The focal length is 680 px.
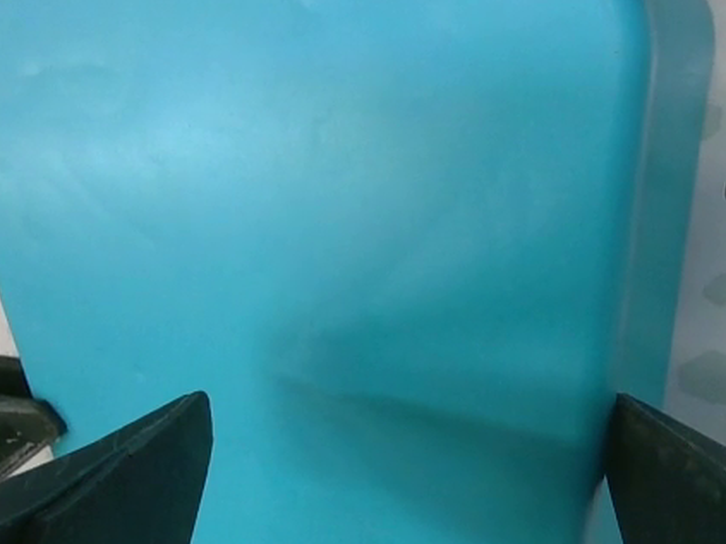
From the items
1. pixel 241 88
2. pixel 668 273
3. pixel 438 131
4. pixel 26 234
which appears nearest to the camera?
pixel 438 131

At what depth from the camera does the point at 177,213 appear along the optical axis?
0.518 feet

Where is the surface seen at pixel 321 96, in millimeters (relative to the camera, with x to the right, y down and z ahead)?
(-7, -31, 125)

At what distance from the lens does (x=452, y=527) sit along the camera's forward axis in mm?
141

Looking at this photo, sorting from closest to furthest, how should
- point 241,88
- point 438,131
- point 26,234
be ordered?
point 438,131 → point 241,88 → point 26,234

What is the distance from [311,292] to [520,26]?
2.63 inches

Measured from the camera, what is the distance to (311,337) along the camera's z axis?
0.482ft

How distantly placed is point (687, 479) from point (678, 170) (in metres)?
0.076

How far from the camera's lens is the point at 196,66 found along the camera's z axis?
0.139m

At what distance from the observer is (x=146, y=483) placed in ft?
0.371

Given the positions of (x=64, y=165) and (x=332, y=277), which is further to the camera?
(x=64, y=165)

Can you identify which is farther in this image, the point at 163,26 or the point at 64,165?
the point at 64,165

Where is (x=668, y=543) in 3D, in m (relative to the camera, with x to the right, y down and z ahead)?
(0.050, 0.044, 0.104)

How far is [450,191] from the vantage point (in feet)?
0.384

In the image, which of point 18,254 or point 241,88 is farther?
point 18,254

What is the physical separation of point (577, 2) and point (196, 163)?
0.085m

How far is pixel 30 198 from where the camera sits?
7.37 inches

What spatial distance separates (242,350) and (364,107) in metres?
0.069

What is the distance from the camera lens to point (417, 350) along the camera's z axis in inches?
5.19

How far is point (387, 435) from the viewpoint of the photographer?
0.472ft

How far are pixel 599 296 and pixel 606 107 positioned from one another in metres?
0.030

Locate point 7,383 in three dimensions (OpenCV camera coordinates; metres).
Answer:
(-0.124, 0.039, 0.240)

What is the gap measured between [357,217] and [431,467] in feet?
0.180
